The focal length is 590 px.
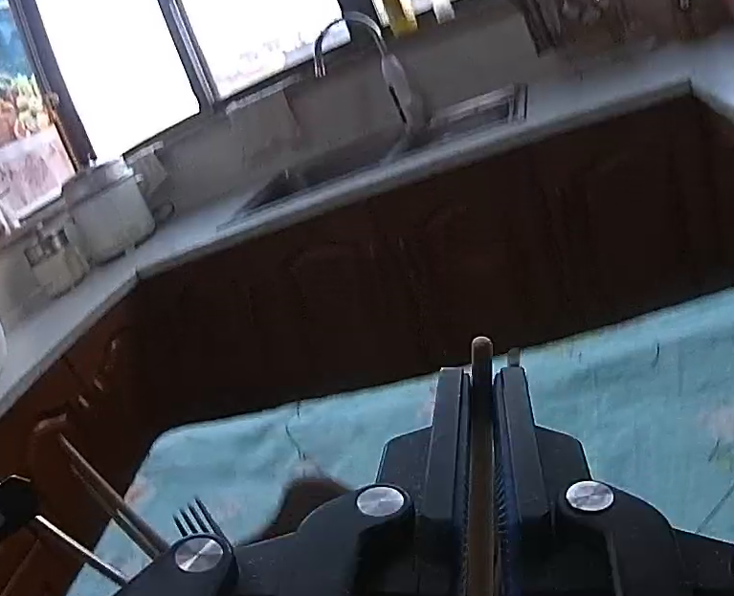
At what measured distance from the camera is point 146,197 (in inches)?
73.62

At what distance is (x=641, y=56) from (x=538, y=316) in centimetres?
65.6

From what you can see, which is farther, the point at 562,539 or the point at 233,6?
the point at 233,6

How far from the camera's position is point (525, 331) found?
125.9 centimetres

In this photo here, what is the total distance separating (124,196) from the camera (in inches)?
67.24

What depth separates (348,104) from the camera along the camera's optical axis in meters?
1.604

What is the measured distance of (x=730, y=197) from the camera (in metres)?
0.869

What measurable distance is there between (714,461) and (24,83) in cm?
239.3

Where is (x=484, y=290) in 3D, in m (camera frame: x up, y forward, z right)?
(0.015, 1.239, 0.250)

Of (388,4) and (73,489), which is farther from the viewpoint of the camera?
(388,4)

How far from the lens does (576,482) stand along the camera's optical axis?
84 millimetres

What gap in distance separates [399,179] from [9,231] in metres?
1.297

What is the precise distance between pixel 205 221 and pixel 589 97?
41.21 inches

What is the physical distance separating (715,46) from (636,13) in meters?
0.276

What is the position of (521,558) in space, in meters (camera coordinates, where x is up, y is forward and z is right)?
(-0.036, 0.073, 0.019)

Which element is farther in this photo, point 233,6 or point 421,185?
point 233,6

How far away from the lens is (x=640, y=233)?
3.570ft

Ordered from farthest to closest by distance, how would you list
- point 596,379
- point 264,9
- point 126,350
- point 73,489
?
point 264,9 > point 126,350 > point 73,489 > point 596,379

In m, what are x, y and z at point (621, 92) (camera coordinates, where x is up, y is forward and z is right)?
(0.391, 0.999, 0.481)

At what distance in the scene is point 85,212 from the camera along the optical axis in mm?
1657

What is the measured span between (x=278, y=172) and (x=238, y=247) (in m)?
0.460

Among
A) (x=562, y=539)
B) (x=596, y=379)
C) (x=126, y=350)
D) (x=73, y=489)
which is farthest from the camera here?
(x=126, y=350)

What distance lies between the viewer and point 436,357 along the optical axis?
1.347 m
